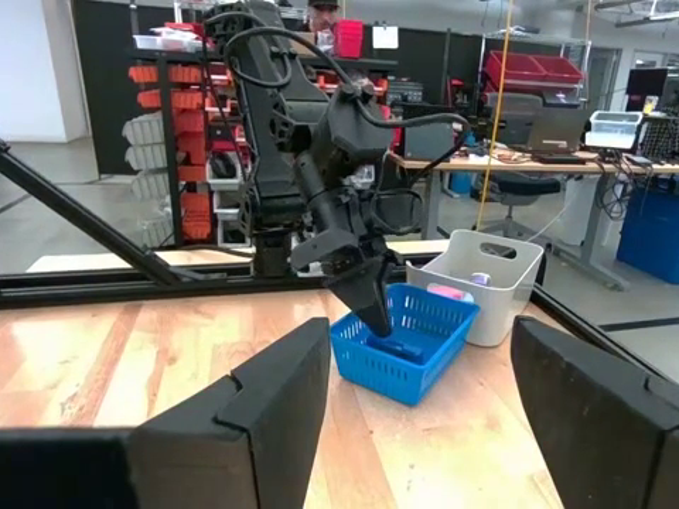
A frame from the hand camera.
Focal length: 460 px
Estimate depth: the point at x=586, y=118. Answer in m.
2.68 m

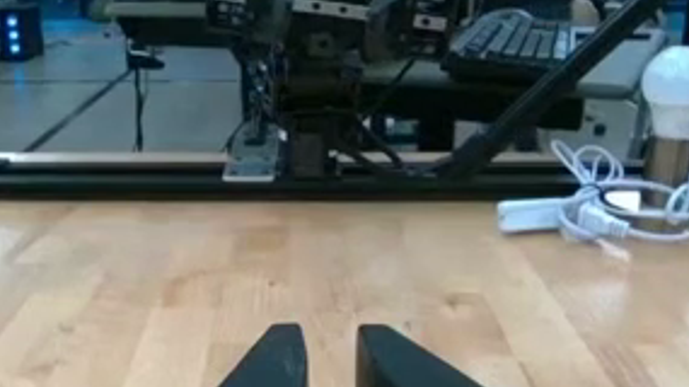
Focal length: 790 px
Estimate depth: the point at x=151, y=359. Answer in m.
0.47 m

